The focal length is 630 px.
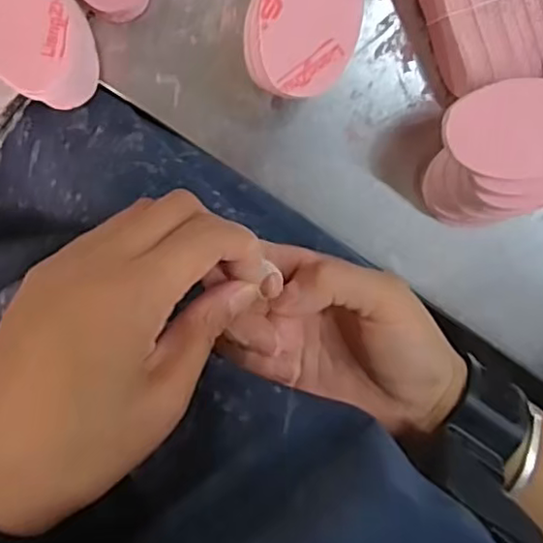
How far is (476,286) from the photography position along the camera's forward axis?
0.477m

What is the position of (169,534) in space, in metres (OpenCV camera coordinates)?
(-0.039, 0.096, 0.270)

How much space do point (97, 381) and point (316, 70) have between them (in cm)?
21.9

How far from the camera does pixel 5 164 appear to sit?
20.25 inches

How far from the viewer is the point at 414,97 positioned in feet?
1.428

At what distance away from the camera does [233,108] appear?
43.7 centimetres

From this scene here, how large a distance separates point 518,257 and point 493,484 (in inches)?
8.21

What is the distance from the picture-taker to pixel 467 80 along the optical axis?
0.392 m

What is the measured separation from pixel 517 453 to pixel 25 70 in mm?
336

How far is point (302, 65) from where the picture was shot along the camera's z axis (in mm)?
354

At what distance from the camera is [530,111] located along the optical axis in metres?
0.365

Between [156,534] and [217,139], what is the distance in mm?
260

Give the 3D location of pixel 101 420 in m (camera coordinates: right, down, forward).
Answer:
(-0.058, 0.047, 0.232)

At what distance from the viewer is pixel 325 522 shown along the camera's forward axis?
21.5cm

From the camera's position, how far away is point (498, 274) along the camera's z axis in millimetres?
476

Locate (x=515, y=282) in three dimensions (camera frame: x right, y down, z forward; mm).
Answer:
(180, 3, 477)

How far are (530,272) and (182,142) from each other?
10.71 inches
